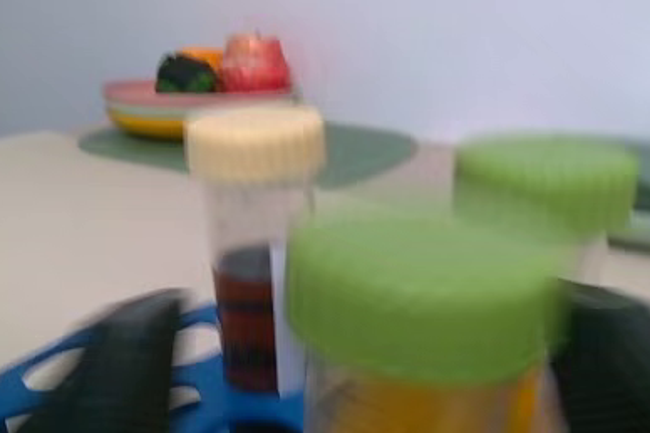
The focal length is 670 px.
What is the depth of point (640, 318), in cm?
8.7
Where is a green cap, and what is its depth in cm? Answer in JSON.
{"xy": [416, 299], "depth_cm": 7.8}
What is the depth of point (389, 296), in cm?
7.9
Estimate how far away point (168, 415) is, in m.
0.086
